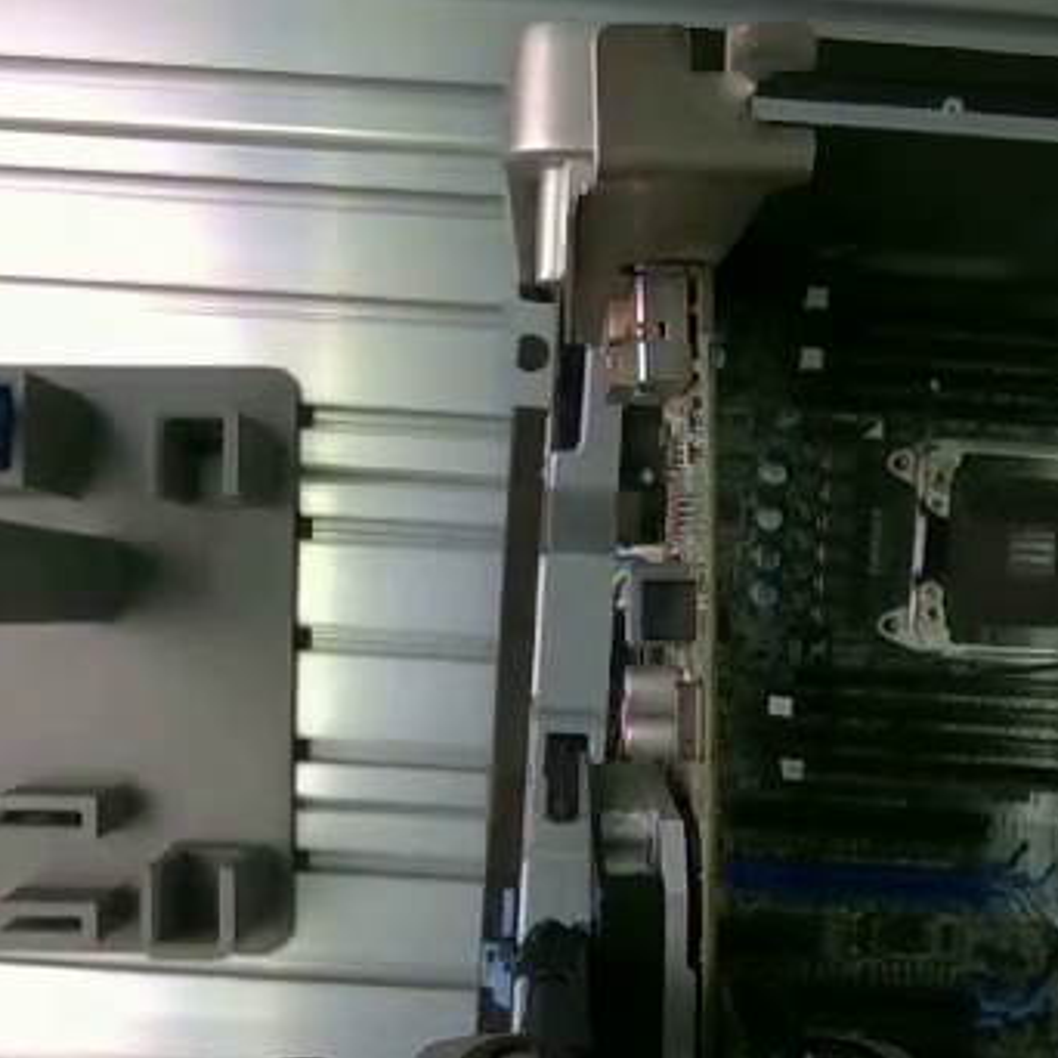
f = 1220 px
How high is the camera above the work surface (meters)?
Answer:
0.435 metres
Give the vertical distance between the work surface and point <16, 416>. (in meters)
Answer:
0.045 metres
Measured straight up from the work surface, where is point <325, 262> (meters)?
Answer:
0.000 metres
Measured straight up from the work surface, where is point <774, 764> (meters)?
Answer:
0.017 metres
